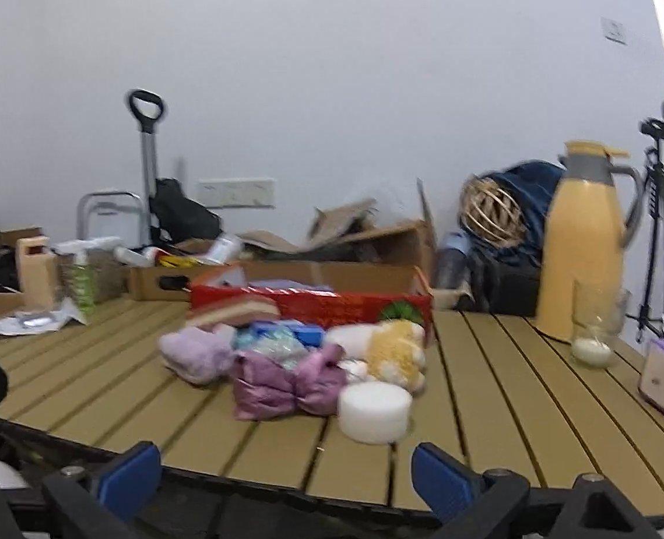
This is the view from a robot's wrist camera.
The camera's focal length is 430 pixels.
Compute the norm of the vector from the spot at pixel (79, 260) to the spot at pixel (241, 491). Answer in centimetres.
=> about 62.5cm
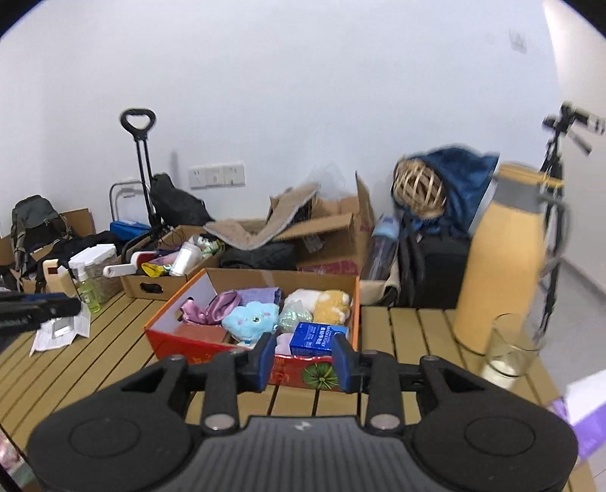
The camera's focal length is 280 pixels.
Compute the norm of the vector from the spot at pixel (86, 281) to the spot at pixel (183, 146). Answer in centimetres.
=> about 74.3cm
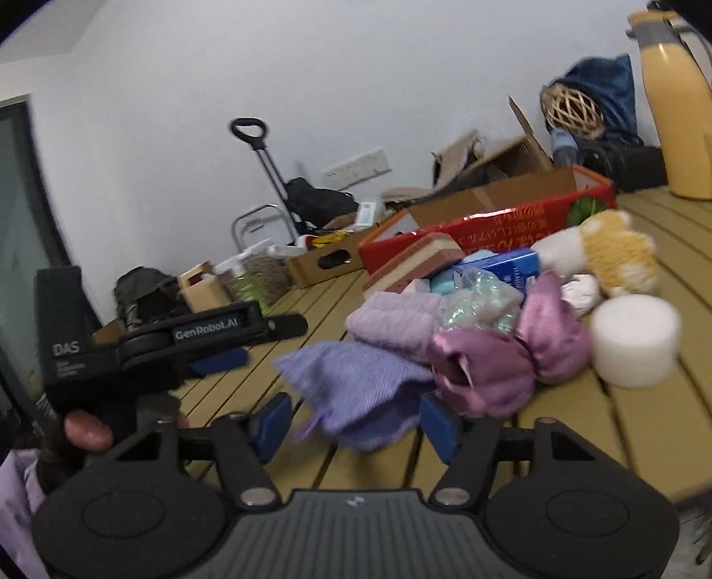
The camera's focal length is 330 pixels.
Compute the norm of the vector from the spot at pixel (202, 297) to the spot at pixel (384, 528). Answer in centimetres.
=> about 66.6cm
